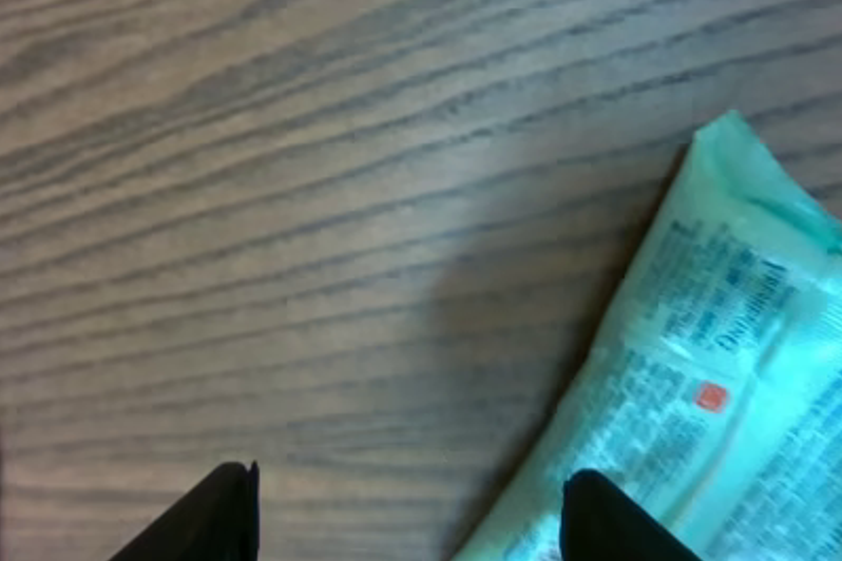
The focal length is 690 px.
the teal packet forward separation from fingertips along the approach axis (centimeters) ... 2.8
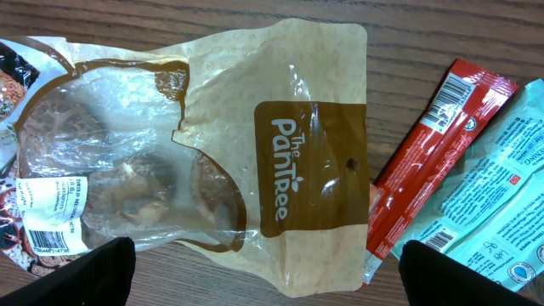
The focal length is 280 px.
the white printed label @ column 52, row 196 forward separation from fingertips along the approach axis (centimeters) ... 5.6
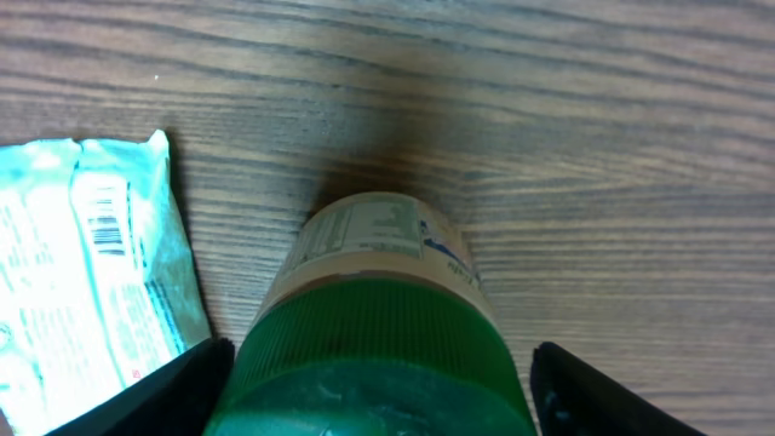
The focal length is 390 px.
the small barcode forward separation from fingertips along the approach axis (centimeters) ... 4.2
